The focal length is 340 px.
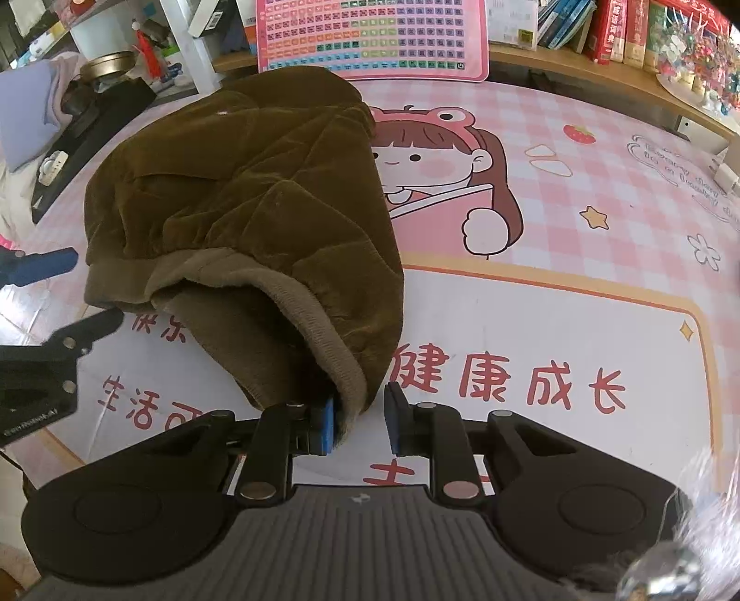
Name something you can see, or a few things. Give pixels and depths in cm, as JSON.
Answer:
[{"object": "pink cartoon table mat", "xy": [578, 323], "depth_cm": 17.0}, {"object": "metal bowl", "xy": [109, 64], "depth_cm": 45.0}]

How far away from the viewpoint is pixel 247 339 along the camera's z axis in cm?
13.9

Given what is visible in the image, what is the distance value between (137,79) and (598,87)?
830 millimetres

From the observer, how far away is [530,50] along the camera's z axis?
320mm

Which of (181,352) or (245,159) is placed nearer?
(181,352)

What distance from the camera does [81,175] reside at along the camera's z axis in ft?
1.360

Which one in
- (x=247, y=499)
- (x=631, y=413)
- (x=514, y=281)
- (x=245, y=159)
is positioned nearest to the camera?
(x=247, y=499)

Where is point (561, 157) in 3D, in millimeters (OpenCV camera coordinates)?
(183, -134, 249)

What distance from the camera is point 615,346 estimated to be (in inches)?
6.22

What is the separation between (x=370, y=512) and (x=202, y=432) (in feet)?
0.158

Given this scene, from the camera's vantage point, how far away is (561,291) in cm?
18.3

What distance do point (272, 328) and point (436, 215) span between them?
143 millimetres

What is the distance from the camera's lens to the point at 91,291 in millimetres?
179

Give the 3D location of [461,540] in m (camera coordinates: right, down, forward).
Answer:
(0.016, 0.036, 0.043)

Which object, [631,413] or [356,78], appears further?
[356,78]

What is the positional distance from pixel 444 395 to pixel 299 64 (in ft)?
1.452

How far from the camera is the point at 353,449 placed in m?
0.156

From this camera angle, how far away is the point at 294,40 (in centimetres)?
35.6
